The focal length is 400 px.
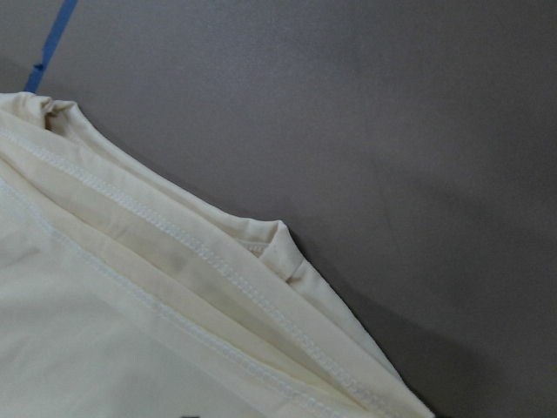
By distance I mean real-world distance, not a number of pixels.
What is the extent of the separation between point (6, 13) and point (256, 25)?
183 millimetres

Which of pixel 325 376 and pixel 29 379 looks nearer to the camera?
pixel 325 376

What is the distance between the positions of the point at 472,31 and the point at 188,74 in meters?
0.143

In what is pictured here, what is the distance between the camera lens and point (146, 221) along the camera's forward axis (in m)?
0.220

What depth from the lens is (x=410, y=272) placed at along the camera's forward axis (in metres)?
0.182

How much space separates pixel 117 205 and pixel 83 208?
22 millimetres

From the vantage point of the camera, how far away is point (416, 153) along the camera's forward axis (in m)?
0.183

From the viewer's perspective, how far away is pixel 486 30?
6.94 inches

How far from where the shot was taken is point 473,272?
0.571ft

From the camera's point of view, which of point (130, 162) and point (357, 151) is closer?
point (357, 151)

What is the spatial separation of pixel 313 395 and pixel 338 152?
11.4 centimetres

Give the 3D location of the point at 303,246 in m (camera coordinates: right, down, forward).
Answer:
(0.012, 0.019, 0.198)

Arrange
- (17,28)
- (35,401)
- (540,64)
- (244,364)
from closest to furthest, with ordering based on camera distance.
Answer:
(540,64) < (244,364) < (35,401) < (17,28)

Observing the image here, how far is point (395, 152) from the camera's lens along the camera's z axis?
7.33 inches

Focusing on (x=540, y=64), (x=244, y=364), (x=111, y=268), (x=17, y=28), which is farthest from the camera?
(x=17, y=28)

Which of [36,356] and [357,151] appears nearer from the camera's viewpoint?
[357,151]

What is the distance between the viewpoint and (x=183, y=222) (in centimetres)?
21.5

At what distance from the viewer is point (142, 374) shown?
21.9 centimetres

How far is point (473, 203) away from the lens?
6.89 inches

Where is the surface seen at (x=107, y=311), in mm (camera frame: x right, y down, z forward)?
(-98, 59, 228)

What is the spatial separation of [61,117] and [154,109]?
6.5 centimetres

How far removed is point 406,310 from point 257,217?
8.4 cm

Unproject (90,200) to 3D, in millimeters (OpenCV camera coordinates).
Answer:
(-107, -4, 228)
